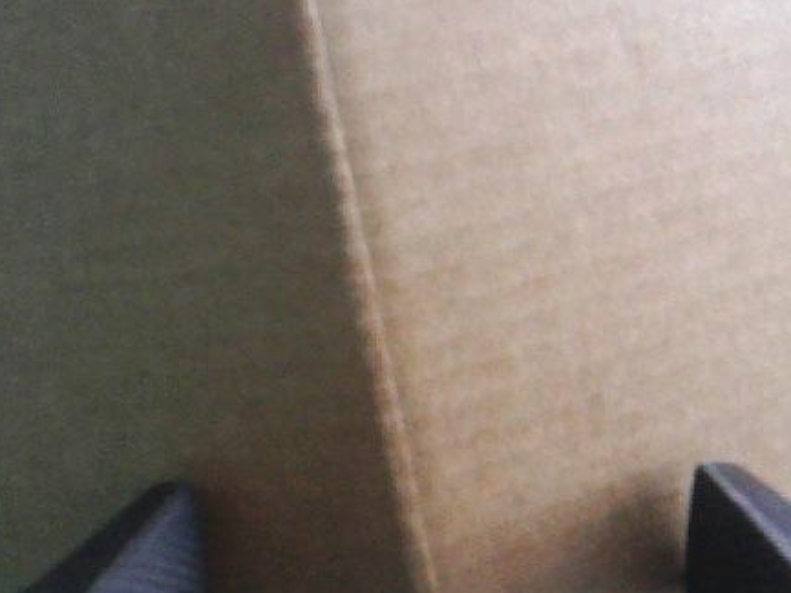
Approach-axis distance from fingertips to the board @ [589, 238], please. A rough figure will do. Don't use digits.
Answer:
eight millimetres
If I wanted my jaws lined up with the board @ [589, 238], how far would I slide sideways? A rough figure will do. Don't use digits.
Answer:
right eighteen millimetres
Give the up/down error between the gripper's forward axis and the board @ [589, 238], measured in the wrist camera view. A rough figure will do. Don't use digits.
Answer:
up thirty-nine millimetres
